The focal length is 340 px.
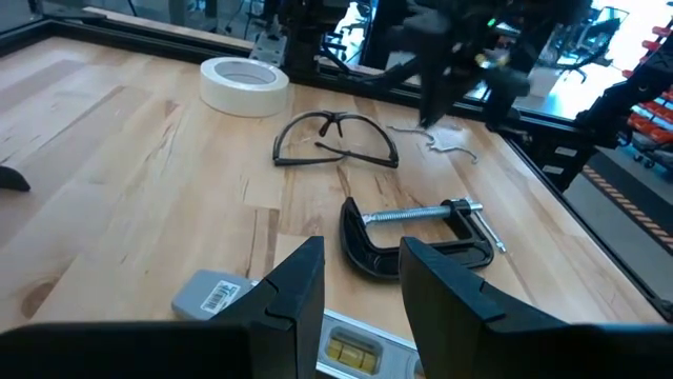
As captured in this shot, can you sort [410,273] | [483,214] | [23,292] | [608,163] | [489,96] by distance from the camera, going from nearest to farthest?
[410,273] < [23,292] < [483,214] < [489,96] < [608,163]

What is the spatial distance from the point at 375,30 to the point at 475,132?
23.02 inches

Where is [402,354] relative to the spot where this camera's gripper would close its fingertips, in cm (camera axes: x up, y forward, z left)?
(-8.1, 10.2, -2.9)

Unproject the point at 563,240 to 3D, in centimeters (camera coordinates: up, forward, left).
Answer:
(-5.3, 37.9, -25.1)

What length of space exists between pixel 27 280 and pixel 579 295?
1.415ft

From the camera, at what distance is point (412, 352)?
8.43 inches

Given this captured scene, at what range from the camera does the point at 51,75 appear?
40.9cm

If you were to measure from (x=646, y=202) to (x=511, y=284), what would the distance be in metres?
2.95

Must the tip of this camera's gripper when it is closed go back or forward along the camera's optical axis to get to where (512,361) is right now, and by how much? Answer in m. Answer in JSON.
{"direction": "back", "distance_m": 0.058}

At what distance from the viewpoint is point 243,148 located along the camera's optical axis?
37.9cm

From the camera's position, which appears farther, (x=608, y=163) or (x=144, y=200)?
(x=608, y=163)

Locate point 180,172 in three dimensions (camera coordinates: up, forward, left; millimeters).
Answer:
(20, 322, 151)

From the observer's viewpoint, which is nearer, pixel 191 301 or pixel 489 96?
pixel 191 301

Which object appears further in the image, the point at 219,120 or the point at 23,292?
the point at 219,120

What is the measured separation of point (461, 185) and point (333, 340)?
281 millimetres

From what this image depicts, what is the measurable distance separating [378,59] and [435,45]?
0.76 metres

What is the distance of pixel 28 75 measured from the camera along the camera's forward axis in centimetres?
39.7

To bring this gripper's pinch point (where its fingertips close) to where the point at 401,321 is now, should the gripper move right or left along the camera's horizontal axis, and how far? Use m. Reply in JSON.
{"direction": "right", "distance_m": 0.035}

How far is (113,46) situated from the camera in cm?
51.5

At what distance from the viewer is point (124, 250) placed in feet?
0.79

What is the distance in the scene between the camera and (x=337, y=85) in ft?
1.89

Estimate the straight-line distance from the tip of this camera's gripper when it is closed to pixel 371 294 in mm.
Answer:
163

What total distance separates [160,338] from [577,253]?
437mm

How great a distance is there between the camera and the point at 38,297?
0.20m

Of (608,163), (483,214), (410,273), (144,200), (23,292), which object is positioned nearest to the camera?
(410,273)

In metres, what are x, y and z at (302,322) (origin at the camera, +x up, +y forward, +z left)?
(-0.024, 0.062, 0.007)

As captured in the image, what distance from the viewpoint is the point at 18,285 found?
0.20 m
